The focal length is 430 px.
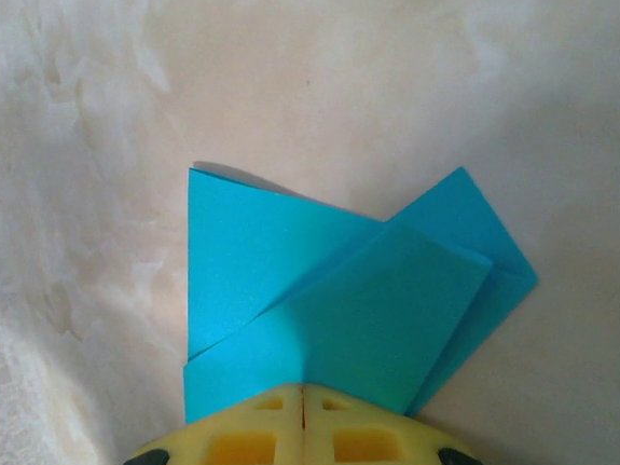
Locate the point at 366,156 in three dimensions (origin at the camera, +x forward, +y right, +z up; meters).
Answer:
(0.072, 0.009, 0.013)

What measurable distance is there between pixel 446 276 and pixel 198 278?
0.225 feet

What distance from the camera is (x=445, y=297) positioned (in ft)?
0.22

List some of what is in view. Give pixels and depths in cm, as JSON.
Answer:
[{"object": "paper", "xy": [279, 273], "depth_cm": 9.2}]

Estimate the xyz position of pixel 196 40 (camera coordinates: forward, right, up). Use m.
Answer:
(0.095, -0.025, 0.043)

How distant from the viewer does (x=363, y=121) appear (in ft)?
0.23

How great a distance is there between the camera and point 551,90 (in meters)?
0.05

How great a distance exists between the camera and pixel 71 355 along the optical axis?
0.20 metres

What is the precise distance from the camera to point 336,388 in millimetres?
86

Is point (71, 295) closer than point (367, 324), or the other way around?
point (367, 324)

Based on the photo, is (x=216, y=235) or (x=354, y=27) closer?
(x=354, y=27)

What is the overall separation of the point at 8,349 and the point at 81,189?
22.5 centimetres

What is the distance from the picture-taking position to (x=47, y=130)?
0.541ft

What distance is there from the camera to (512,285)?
6.0cm

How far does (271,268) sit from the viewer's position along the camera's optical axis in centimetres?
9.3

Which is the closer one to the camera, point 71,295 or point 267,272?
point 267,272

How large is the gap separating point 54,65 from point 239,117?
10.2cm

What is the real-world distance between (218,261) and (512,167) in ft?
0.23
